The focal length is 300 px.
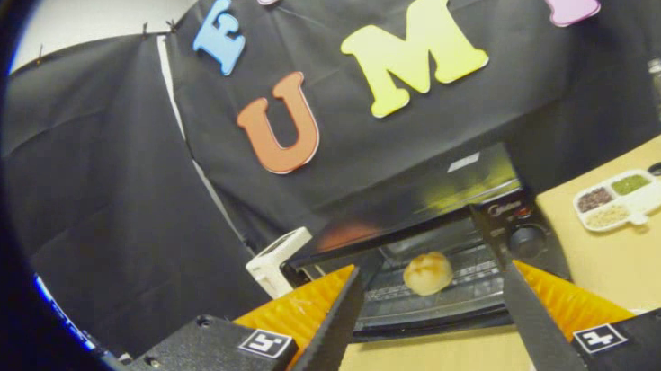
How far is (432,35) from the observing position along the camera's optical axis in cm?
65.4

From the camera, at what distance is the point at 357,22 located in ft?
2.459

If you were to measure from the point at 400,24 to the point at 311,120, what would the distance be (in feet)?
1.405

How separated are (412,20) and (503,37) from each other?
26.6cm

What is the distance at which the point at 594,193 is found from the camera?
15.25 inches

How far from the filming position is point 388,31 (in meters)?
0.714

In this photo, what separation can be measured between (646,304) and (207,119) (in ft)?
4.544

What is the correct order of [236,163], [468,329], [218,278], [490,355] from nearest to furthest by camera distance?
[490,355] < [468,329] < [218,278] < [236,163]

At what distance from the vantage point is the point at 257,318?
4.14 inches

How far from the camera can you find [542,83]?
20.99 inches

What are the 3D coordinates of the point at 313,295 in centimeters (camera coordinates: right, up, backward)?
(-1.2, -5.8, -12.7)

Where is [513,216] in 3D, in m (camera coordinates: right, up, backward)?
(0.169, -0.038, -0.231)

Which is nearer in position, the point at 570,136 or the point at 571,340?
the point at 571,340

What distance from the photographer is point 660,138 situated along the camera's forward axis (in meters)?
0.338

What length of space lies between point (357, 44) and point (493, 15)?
0.408 meters

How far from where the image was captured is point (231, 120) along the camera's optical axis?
107.2cm

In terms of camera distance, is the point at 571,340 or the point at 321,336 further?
the point at 321,336

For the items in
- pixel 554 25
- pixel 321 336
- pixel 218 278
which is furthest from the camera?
pixel 218 278

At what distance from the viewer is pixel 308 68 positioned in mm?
859

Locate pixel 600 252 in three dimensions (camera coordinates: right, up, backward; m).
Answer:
(0.371, -0.131, -0.271)

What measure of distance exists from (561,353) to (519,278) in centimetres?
6.2

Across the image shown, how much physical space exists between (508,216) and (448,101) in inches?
21.59

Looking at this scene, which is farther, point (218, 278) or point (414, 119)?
point (218, 278)
